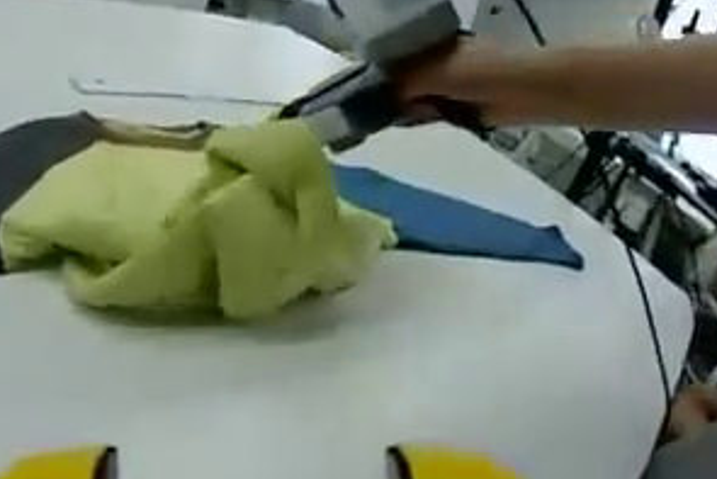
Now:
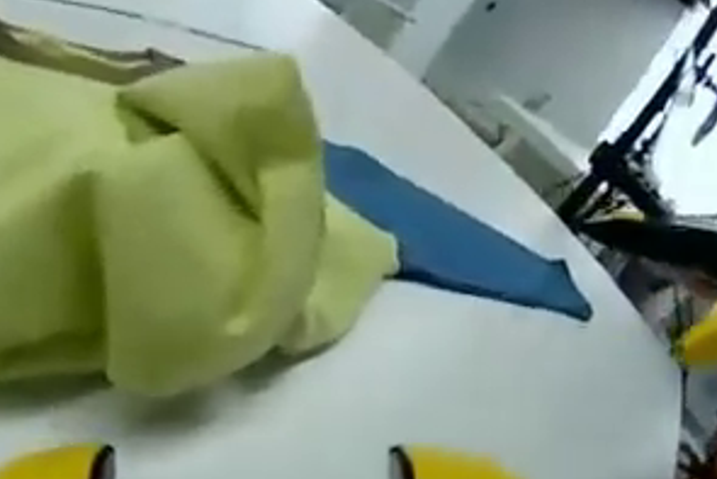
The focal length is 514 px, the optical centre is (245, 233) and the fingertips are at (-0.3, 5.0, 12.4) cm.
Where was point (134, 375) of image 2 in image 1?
[236, 307]
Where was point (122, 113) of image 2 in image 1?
[213, 164]
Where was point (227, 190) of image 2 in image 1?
[281, 204]
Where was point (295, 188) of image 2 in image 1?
[318, 198]
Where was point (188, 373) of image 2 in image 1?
[266, 304]
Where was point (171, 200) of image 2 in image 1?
[249, 213]
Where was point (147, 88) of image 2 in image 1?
[218, 147]
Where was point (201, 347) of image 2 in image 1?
[272, 284]
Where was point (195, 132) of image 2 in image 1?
[259, 173]
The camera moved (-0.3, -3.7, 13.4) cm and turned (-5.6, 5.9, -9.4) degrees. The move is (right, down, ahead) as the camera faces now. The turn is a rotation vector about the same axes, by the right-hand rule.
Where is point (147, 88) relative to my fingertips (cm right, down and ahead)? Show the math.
Match in image 1: (218, 147)
Lens distortion: too large to triangulate
Depth by eye ≈ 15.8 cm
Right of the camera ≈ -3.2 cm
Down from the camera ≈ -4.6 cm
Offset = (right, down, depth) - fingertips = (-3.2, -4.6, 15.8) - (-0.3, 5.0, 12.4) = (-2.9, -9.6, 3.4) cm
If I closed now, would that point be between the fingertips? no
